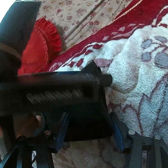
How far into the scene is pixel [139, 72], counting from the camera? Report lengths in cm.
11.3 cm

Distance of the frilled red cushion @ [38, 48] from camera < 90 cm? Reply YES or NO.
YES

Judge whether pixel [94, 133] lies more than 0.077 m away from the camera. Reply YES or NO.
YES

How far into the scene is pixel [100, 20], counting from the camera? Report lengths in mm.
357 mm

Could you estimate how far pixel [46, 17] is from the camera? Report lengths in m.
0.407 m

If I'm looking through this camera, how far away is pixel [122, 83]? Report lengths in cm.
12.4 cm

